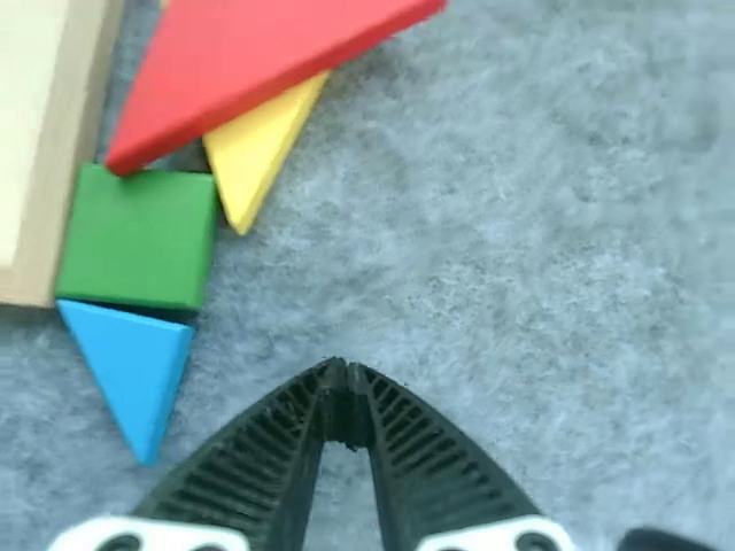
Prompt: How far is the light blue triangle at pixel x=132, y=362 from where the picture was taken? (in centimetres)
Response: About 13 centimeters

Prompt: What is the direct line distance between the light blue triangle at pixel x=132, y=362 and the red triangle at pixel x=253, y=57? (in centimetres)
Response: About 8 centimeters

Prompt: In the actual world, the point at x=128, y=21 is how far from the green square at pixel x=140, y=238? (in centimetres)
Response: About 7 centimeters

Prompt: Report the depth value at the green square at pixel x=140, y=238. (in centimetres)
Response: About 13 centimeters

